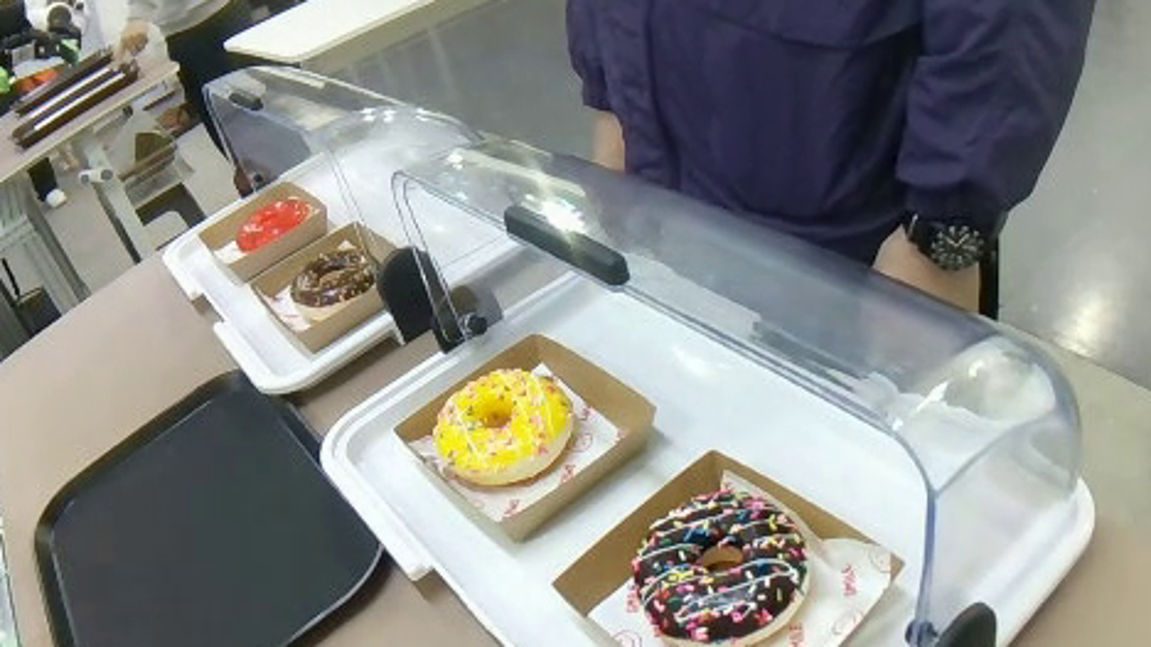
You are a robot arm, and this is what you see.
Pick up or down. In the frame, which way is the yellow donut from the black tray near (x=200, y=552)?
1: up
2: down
1
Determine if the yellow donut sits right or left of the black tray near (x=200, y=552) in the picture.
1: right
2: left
1
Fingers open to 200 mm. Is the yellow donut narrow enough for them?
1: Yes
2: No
1
